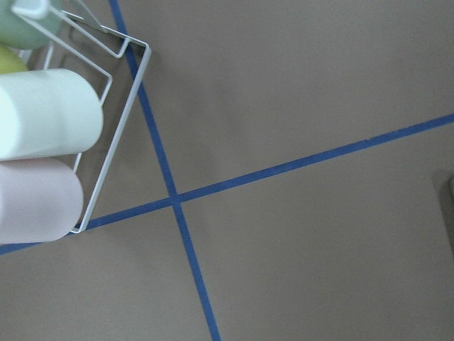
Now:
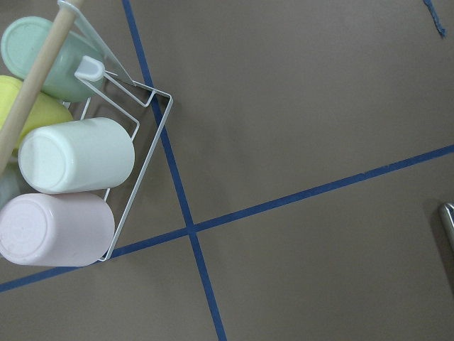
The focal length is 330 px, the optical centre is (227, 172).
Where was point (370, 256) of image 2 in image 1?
[370, 230]
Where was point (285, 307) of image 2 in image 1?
[276, 282]
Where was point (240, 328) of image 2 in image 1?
[227, 304]
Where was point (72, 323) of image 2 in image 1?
[46, 300]
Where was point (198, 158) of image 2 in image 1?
[183, 119]
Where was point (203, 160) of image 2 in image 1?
[187, 121]
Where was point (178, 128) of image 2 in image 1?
[158, 84]
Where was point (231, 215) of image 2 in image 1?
[219, 184]
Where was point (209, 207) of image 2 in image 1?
[195, 176]
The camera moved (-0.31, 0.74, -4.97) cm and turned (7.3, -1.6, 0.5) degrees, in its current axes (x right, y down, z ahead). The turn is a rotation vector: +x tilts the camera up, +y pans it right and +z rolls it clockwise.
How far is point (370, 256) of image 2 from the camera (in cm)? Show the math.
In image 1: (370, 230)
Lens distortion: small
Corrected for the turn = (370, 230) rotated by (-7.3, 1.6, -0.5) degrees = (387, 274)
Parallax in y = 274 - 256 = 18 px
Pixels from centre = 274 - 172 = 102 px
Depth = (focal length * move down - pixels from centre * move ahead) / parallax = (330 * 0.74 - 102 * (-4.97)) / 18 = (244.2 - (-506.94)) / 18 = 751.14 / 18 = 41.7 cm
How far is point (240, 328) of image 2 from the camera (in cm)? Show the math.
In image 1: (227, 304)
Lens distortion: small
Corrected for the turn = (227, 304) rotated by (-7.3, 1.6, -0.5) degrees = (238, 356)
Parallax in y = 356 - 328 = 28 px
Pixels from centre = 356 - 172 = 184 px
Depth = (focal length * move down - pixels from centre * move ahead) / parallax = (330 * 0.74 - 184 * (-4.97)) / 28 = (244.2 - (-914.48)) / 28 = 1158.68 / 28 = 41.4 cm
